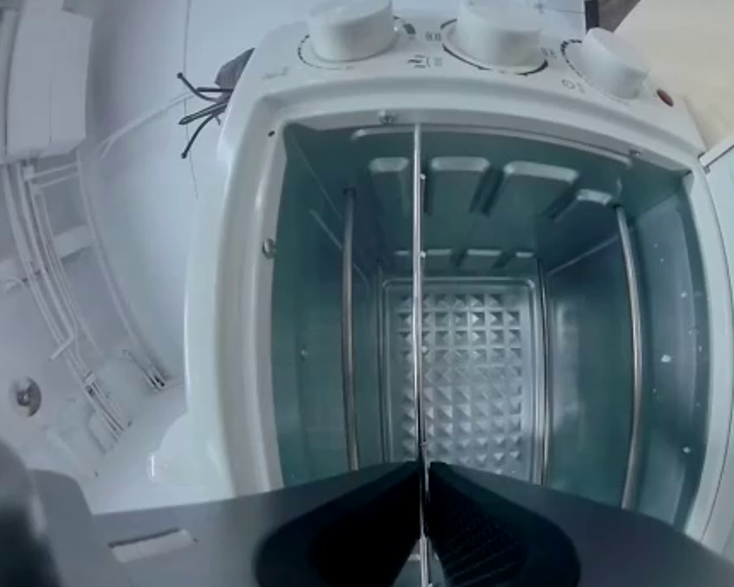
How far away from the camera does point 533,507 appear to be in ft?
0.154

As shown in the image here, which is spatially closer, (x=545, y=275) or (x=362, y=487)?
(x=362, y=487)

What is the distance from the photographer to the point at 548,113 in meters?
0.083

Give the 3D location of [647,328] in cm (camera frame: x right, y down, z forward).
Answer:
(17.5, 1.4, 10.3)

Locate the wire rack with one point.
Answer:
[417,253]

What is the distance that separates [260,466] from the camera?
0.079m

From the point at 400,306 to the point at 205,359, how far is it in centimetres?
26.0

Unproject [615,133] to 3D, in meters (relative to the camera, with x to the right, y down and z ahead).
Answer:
(0.105, -0.081, 0.077)

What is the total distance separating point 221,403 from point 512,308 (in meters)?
0.316

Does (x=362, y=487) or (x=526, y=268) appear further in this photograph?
(x=526, y=268)

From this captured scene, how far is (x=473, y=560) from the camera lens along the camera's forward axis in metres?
0.053

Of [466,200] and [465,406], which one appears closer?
[466,200]

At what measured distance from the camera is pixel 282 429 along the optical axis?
0.303 feet

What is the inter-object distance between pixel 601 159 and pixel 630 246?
0.072 m

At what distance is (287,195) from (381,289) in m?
0.225

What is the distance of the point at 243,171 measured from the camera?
0.320 feet

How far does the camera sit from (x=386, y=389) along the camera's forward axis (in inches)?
12.06

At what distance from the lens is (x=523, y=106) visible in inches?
3.35
